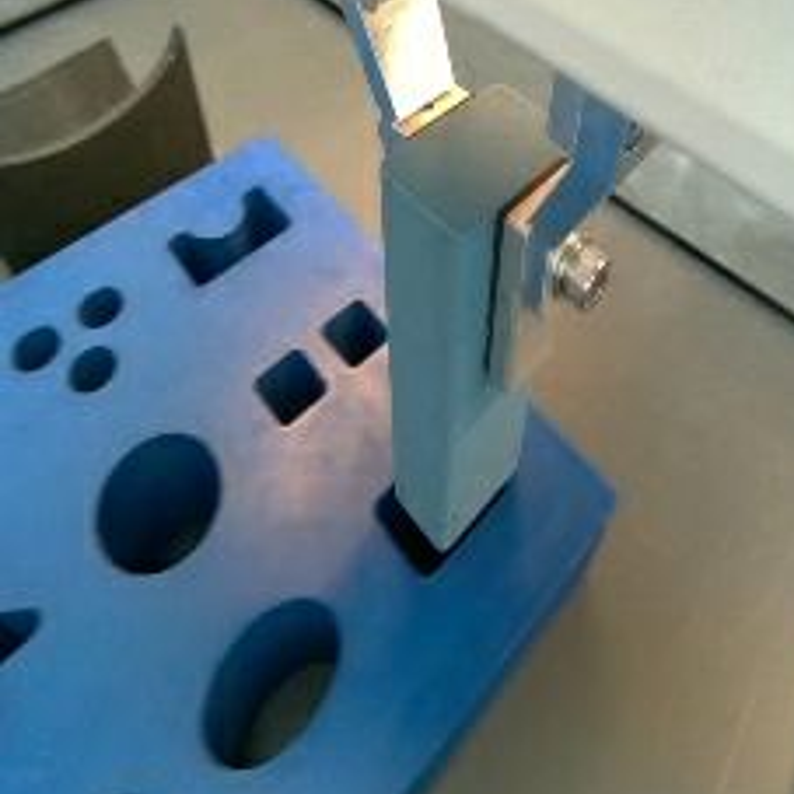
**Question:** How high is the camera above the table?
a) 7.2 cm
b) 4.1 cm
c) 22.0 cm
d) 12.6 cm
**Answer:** c

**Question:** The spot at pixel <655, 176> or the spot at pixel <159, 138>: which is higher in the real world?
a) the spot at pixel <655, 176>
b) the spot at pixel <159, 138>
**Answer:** b

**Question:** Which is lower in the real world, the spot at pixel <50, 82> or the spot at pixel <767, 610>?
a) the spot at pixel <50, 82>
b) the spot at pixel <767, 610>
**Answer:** b

